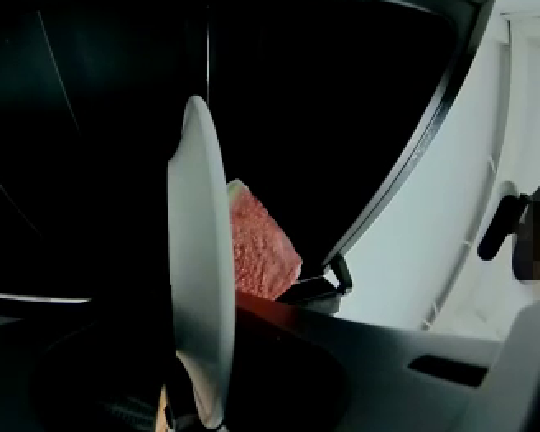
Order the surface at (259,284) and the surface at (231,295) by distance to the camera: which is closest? surface at (231,295)
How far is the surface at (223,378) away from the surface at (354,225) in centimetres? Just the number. 22
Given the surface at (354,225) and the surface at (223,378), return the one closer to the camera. surface at (223,378)
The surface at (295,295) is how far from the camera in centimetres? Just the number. 31
